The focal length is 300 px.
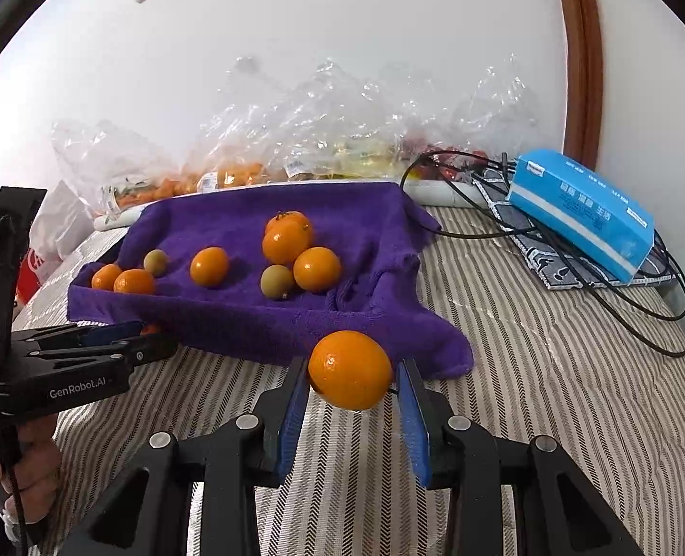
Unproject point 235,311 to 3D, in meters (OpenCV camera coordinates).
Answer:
(-0.062, 0.019, 0.164)

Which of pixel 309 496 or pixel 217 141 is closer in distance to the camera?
pixel 309 496

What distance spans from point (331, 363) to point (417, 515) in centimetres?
8.2

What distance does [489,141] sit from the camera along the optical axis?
385 millimetres

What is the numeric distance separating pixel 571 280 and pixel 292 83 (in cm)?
47.4

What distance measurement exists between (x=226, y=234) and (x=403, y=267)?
0.225 meters

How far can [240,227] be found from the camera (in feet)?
1.069

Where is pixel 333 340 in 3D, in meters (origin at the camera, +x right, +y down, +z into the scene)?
(-0.004, 0.024, 0.113)

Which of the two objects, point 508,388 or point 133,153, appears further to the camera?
point 133,153

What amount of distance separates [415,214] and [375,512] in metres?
0.256

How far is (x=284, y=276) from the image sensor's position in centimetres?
21.2

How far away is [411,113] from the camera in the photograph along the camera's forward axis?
14.48 inches

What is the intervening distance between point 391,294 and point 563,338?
0.430 ft

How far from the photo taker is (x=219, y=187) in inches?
16.16

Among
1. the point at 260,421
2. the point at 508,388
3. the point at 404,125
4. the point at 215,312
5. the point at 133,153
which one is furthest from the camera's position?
the point at 133,153

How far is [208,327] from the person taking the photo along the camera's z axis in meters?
0.176

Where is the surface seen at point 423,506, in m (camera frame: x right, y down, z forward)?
(0.035, 0.102, 0.099)

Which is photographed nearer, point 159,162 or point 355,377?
point 355,377

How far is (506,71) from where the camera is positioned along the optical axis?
0.307m

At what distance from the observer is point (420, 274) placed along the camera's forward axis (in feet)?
0.769

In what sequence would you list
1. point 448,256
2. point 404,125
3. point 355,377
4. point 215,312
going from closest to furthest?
point 355,377 < point 215,312 < point 448,256 < point 404,125

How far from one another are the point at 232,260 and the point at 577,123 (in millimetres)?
600

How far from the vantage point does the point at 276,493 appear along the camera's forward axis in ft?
0.361
